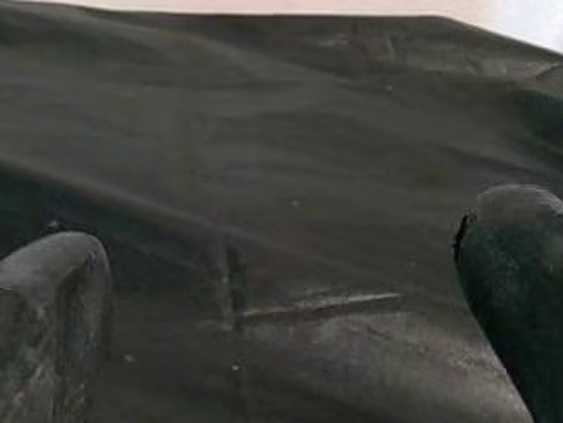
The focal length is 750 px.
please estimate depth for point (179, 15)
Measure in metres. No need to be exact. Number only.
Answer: 0.46
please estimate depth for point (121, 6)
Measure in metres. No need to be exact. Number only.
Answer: 0.49
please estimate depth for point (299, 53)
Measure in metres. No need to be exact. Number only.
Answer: 0.44
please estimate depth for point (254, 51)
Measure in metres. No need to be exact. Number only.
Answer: 0.43
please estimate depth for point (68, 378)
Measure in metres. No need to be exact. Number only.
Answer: 0.08
